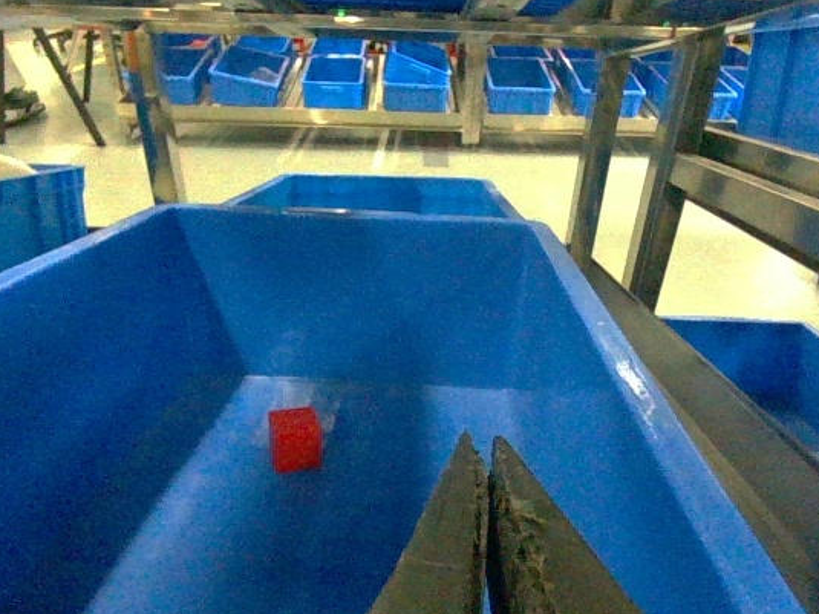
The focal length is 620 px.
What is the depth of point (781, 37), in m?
0.847
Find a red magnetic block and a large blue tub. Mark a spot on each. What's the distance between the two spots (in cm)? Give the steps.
Red magnetic block: at (296, 426), depth ≈ 46.7 cm
Large blue tub: at (112, 525), depth ≈ 41.1 cm
Gap across the image ≈ 12.6 cm
Depth gap = 46.7 − 41.1 = 5.6 cm
Total distance = √(gap across the image² + depth gap²) = √(12.6² + 5.6²) = 13.8 cm
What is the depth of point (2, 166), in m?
0.887
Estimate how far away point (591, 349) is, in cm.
30.8
